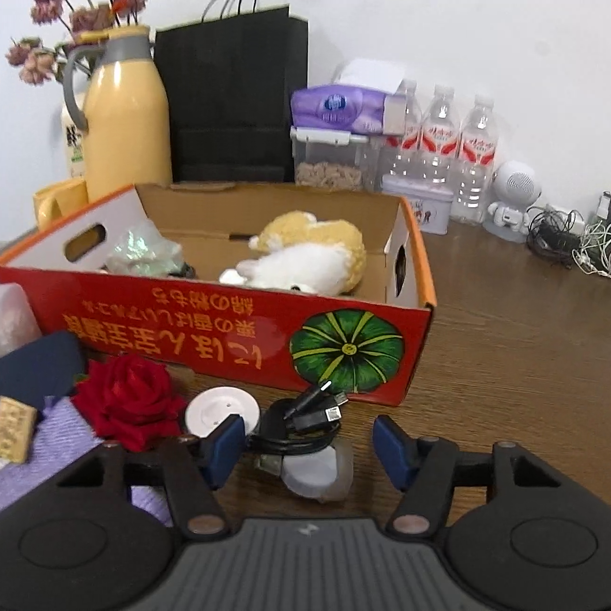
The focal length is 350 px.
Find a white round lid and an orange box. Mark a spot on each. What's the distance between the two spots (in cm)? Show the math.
White round lid: pixel (216, 403), depth ≈ 18.7 cm
Orange box: pixel (362, 340), depth ≈ 17.5 cm
Gap across the image ≈ 8.6 cm
Depth gap = 18.7 - 17.5 = 1.2 cm
Distance = sqrt(gap across the image^2 + depth gap^2) = sqrt(8.6^2 + 1.2^2) = 8.7 cm
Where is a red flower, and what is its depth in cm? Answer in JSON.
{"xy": [127, 399], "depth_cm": 15.3}
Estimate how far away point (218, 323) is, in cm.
18.5
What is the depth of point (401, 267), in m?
0.266
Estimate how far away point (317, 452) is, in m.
0.162
